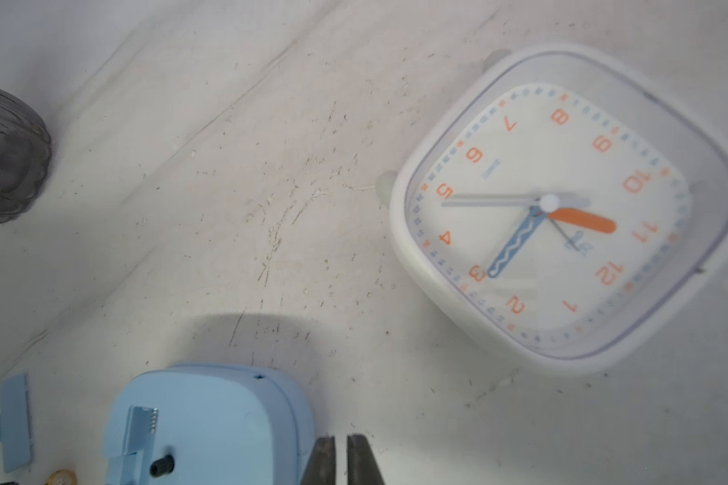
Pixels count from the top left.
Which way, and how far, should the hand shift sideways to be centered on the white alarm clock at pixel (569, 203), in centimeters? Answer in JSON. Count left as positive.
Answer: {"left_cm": -7.8}
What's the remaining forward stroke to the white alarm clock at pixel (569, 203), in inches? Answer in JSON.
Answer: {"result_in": 1.7}
